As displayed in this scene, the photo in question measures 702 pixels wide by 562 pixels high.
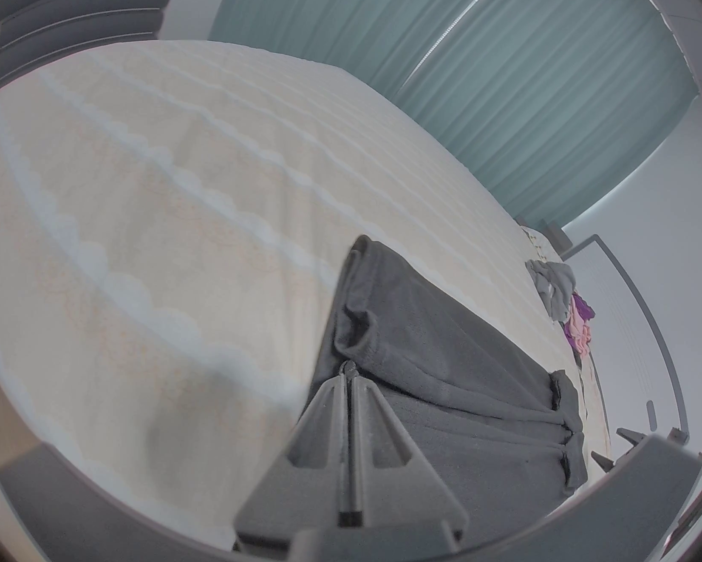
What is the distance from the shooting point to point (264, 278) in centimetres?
11.9

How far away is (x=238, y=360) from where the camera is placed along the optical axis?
3.60 inches

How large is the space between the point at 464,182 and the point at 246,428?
34.35 inches

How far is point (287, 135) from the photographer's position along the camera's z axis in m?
0.205

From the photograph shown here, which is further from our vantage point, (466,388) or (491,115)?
(491,115)

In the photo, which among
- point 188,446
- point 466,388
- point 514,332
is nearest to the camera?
point 188,446

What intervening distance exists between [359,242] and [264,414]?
13.6cm

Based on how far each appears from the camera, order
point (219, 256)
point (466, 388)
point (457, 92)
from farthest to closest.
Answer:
point (457, 92) > point (466, 388) > point (219, 256)

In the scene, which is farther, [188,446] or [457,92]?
[457,92]

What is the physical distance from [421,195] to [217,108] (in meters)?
0.304

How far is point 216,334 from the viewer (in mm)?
91

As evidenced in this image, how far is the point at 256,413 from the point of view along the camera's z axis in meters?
0.085

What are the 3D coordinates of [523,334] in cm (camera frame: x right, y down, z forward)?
(29.1, 9.4, 31.2)

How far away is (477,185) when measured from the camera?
908 mm

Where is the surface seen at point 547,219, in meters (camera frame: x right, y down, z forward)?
(1.737, -0.518, 1.502)

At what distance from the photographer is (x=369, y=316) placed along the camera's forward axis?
128 mm

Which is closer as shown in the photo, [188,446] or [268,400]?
[188,446]

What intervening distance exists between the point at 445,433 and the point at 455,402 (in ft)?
0.078

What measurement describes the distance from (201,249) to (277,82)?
0.376 metres

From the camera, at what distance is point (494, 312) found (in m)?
0.275

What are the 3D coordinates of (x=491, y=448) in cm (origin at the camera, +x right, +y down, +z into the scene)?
(11.7, 14.1, 13.9)

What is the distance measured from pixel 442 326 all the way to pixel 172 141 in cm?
25.5

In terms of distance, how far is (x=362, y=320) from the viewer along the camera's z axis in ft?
0.416
